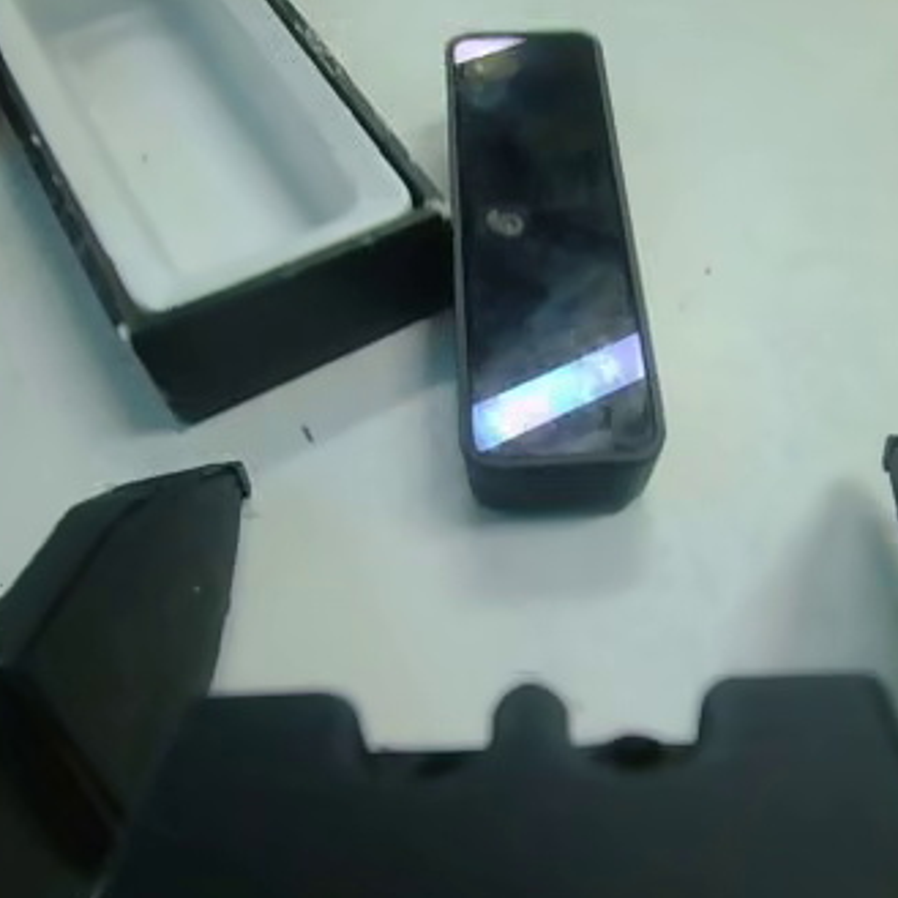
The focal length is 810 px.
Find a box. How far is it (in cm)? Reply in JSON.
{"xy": [249, 162], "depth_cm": 14.8}
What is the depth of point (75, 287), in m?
0.138
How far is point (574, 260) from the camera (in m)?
0.121
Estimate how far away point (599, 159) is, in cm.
12.9
